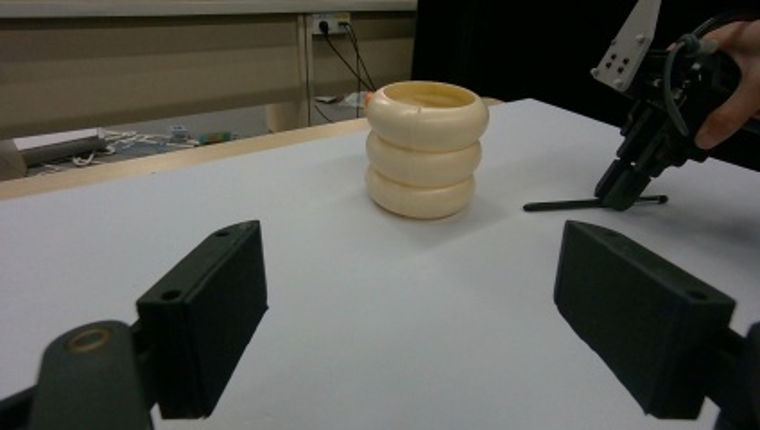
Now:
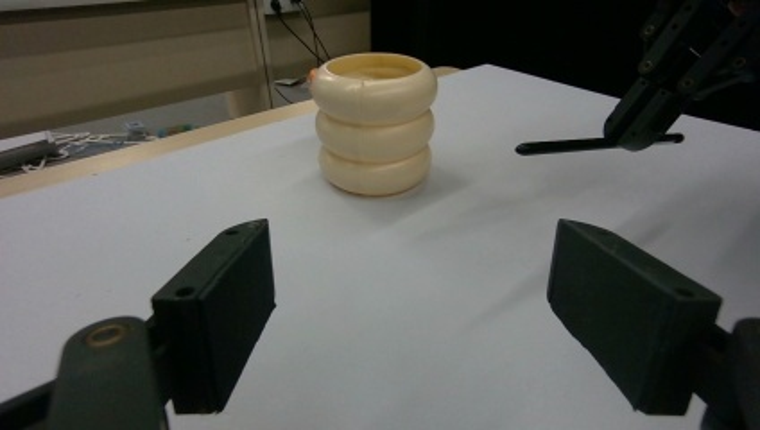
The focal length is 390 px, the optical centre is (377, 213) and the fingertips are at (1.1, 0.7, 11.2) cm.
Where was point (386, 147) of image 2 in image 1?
[433, 173]
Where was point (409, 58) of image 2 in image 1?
[462, 89]
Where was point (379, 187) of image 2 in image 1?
[422, 210]
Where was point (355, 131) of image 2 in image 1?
[406, 155]
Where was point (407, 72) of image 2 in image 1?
[460, 103]
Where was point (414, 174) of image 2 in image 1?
[458, 201]
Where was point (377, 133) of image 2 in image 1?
[426, 158]
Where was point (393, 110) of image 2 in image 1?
[444, 138]
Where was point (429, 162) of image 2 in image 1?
[472, 190]
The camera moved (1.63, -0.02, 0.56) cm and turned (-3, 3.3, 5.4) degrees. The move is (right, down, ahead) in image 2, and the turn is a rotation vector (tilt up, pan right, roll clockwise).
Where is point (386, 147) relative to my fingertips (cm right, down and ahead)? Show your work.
Match in image 1: (433, 173)
Lens distortion: small
Corrected for the turn = (433, 173) rotated by (3, -3.3, -5.4) degrees = (406, 149)
Shift in x = 406 - 386 = 20 px
Pixels from centre = 406 - 377 = 29 px
Depth = (focal length × move right - pixels from centre × move ahead) / shift = (390 × 1.63 - 29 × 0.56) / 20 = (635.7 - 16.24) / 20 = 619.46 / 20 = 31.0 cm
Right of the camera = (x - centre x) × depth / focal length = (386 - 377) × 31.0 / 390 = 0.7 cm
Down from the camera = (y - centre y) × depth / focal length = (147 - 213) × 31.0 / 390 = -5.2 cm
From the fingertips = (right, down, depth) - fingertips = (0.7, -5.2, 31.0) - (1.1, 0.7, 11.2) = (-0.4, -5.9, 19.8) cm
Between the fingers? no
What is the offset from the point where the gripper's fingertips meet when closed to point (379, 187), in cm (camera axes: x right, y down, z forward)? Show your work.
Match in image 1: (422, 210)
Lens distortion: small
Corrected for the turn = (422, 210) rotated by (3, -3.3, -5.4) degrees = (398, 186)
Shift in x = 398 - 379 = 19 px
Pixels from centre = 398 - 377 = 21 px
Depth = (focal length × move right - pixels from centre × move ahead) / shift = (390 × 1.63 - 21 × 0.56) / 19 = (635.7 - 11.76) / 19 = 623.94 / 19 = 32.8 cm
Right of the camera = (x - centre x) × depth / focal length = (379 - 377) × 32.8 / 390 = 0.2 cm
Down from the camera = (y - centre y) × depth / focal length = (187 - 213) × 32.8 / 390 = -2.2 cm
From the fingertips = (right, down, depth) - fingertips = (0.2, -2.2, 32.8) - (1.1, 0.7, 11.2) = (-0.9, -2.9, 21.6) cm
Between the fingers? no
